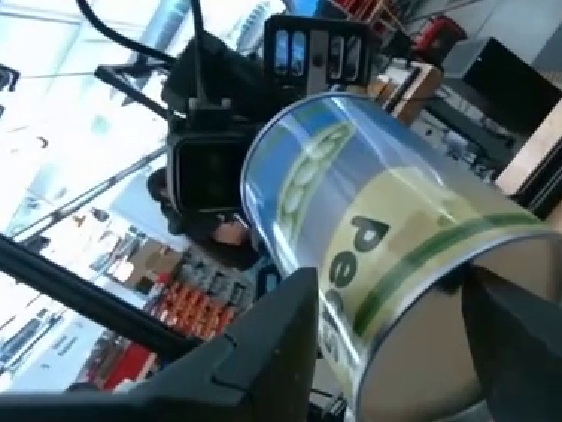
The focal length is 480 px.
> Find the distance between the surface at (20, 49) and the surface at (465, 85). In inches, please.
Around 124.0 in
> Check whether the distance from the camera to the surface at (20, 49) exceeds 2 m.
Yes
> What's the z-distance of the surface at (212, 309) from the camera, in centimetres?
Around 402.7 cm
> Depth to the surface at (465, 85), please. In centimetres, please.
Around 203.0 cm
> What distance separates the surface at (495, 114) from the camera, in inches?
Around 80.8 in
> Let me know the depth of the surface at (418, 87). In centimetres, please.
Around 195.0 cm
